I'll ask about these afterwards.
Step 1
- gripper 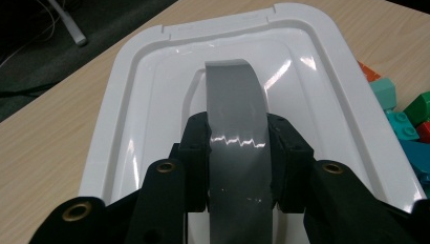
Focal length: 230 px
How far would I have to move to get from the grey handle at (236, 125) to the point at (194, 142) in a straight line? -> 2.3 cm.
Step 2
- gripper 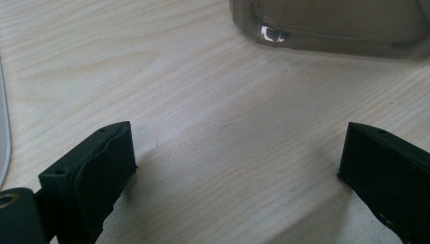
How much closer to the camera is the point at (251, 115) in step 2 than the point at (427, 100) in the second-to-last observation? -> 9.4 cm.
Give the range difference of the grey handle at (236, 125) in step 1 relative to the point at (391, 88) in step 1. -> -14.1 cm.
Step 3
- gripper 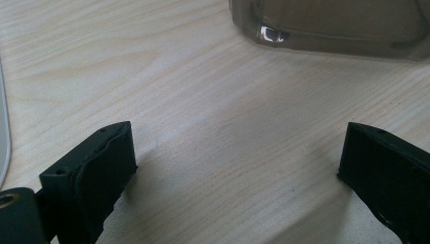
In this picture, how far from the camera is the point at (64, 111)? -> 11.7 cm.
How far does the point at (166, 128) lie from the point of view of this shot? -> 11.2 cm.
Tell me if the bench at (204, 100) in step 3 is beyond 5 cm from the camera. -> Yes.
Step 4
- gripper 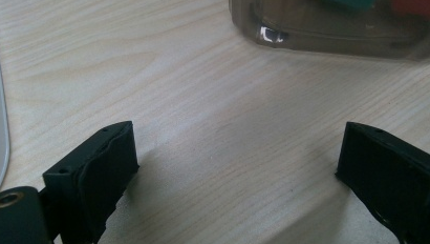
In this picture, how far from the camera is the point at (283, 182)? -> 10.1 cm.
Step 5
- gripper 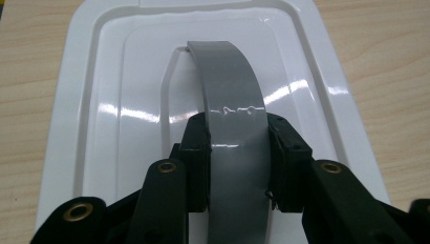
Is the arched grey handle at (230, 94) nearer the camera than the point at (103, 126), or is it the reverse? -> The arched grey handle at (230, 94).
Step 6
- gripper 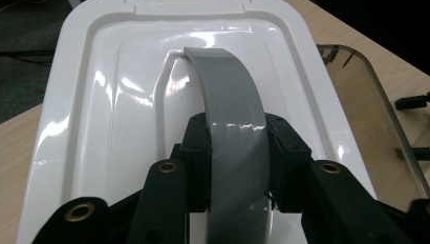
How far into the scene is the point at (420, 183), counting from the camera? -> 21.4 cm.
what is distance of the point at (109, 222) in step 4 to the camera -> 9.4 cm.
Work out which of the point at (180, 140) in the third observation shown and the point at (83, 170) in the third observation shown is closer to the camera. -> The point at (83, 170) in the third observation shown.
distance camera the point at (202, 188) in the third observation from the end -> 10.0 cm.
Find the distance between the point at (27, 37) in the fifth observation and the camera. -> 15.5 cm.
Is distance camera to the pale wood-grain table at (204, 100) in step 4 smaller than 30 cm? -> Yes.
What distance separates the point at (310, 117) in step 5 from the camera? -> 13.6 cm.
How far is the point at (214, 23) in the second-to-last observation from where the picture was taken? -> 15.5 cm.
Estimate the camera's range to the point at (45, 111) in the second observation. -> 11.7 cm.
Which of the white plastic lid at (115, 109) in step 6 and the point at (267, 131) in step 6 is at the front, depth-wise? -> The point at (267, 131) in step 6.
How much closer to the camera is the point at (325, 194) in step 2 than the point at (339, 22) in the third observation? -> 4.0 cm.
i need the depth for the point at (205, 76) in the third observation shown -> 12.5 cm.
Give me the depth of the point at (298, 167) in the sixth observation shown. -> 7.5 cm.
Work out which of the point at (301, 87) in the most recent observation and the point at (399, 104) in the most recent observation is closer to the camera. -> The point at (301, 87) in the most recent observation.
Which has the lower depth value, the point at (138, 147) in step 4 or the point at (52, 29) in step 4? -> The point at (138, 147) in step 4.
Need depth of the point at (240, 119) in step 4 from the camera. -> 11.4 cm.
